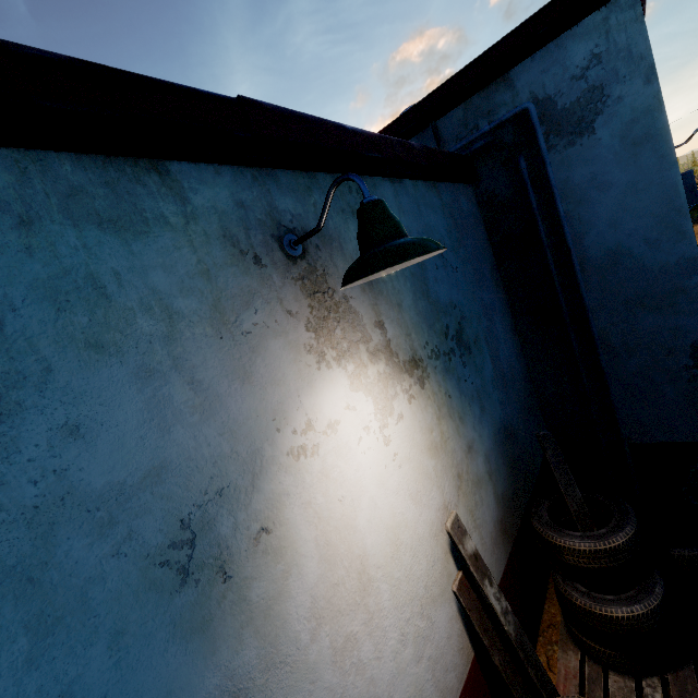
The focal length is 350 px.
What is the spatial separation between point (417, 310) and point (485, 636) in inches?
83.9

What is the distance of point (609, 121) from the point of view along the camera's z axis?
309 cm

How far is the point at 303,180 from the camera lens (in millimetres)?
1904

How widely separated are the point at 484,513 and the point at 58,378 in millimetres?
2820

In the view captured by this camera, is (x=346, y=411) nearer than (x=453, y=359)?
Yes

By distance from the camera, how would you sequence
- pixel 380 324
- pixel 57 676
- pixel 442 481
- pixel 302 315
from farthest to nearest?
pixel 442 481, pixel 380 324, pixel 302 315, pixel 57 676

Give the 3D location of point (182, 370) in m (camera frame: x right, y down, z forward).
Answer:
(-0.60, 0.08, 1.26)

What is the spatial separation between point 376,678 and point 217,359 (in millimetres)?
1670

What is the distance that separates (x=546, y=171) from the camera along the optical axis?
132 inches

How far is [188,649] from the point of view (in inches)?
43.8

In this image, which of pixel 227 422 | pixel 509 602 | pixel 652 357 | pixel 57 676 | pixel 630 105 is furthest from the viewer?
pixel 652 357

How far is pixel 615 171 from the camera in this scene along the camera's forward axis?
10.4 ft

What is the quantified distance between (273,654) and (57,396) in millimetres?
1191

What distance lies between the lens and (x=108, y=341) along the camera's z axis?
1105 millimetres

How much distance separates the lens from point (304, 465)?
5.14 ft

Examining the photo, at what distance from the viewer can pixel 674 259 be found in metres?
3.12

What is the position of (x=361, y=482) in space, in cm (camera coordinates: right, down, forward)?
(6, 69, 181)

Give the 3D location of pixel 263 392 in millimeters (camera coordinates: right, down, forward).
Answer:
(-363, 183, 1480)

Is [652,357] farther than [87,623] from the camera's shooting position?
Yes

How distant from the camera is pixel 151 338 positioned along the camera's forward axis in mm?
1198

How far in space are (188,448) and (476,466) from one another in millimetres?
2268

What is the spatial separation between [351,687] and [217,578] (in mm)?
893
